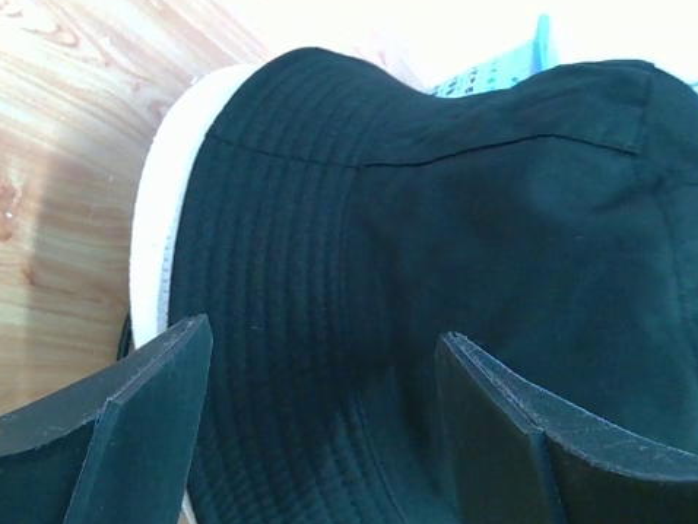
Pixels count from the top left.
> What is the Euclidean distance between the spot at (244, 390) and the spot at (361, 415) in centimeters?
3.6
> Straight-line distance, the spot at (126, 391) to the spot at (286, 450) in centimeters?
8.7
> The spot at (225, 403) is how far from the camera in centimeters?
16.9
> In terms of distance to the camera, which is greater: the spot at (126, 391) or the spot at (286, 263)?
spot at (286, 263)
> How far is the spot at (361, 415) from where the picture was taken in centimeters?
17.1
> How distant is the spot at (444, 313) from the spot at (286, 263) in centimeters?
5.2
